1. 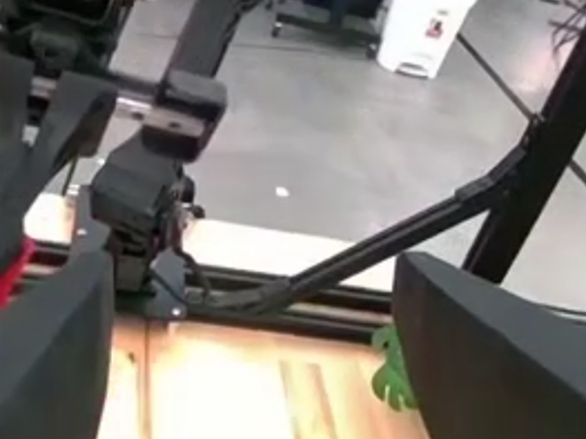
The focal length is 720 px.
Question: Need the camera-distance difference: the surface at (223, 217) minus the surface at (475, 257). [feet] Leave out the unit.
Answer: 5.6

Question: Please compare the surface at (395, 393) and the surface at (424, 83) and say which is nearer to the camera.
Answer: surface at (395, 393)

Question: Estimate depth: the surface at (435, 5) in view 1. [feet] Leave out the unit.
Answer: 12.5

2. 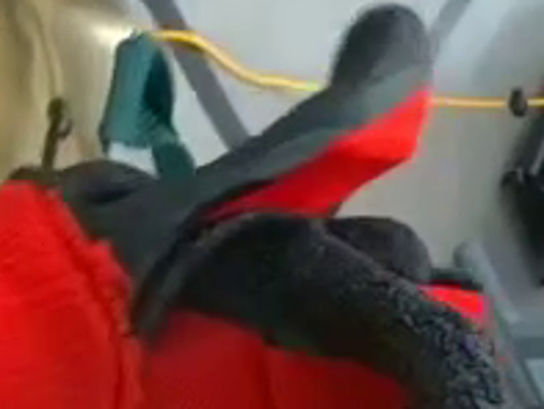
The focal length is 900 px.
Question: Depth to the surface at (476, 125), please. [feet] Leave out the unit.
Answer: 8.5

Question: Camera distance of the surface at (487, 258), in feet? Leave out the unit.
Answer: 8.5

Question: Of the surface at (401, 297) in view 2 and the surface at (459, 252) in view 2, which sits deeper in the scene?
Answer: surface at (459, 252) in view 2

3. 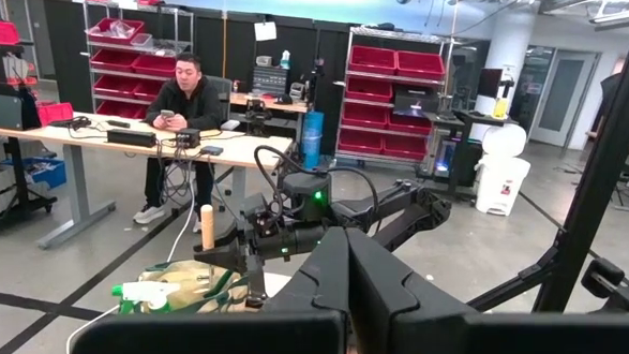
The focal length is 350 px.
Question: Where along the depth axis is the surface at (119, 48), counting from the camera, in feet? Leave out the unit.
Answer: 15.0

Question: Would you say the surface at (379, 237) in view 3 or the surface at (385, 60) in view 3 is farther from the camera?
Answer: surface at (385, 60) in view 3

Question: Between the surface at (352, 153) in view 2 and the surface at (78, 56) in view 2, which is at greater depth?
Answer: surface at (78, 56) in view 2

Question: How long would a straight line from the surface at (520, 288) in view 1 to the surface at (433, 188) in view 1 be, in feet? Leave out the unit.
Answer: 2.0

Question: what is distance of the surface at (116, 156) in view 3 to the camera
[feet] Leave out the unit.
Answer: 13.7

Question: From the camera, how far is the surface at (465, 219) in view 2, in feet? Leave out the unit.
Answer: 8.2

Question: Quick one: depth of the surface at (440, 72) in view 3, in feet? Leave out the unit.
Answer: 14.1

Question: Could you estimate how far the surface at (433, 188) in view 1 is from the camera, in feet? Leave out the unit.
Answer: 10.2

